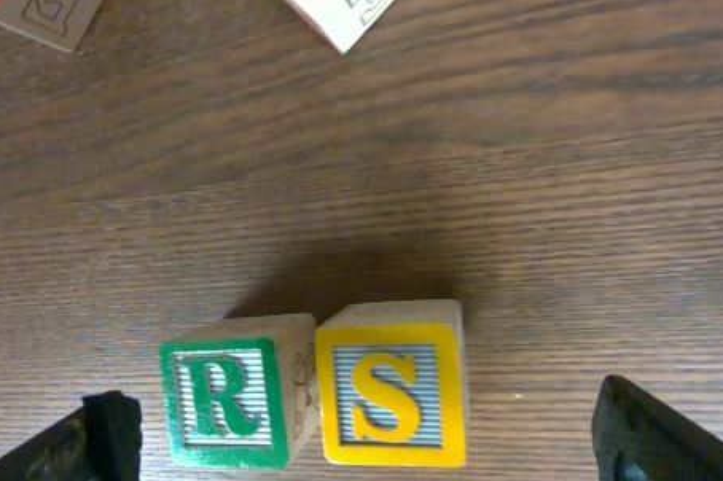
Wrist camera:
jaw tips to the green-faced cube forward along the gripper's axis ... 21 mm.
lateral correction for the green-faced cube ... Left.
